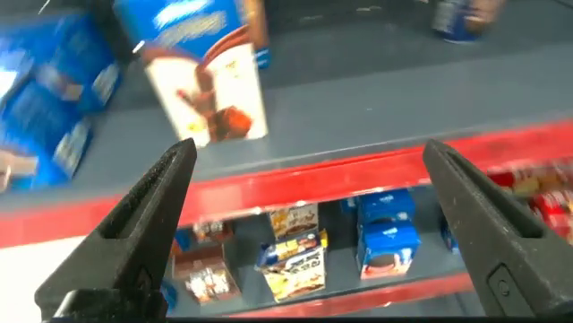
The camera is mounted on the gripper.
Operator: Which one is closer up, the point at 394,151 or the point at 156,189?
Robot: the point at 156,189
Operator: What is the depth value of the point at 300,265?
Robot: ~48.0cm
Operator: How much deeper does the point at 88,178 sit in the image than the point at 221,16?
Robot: ~6.9cm
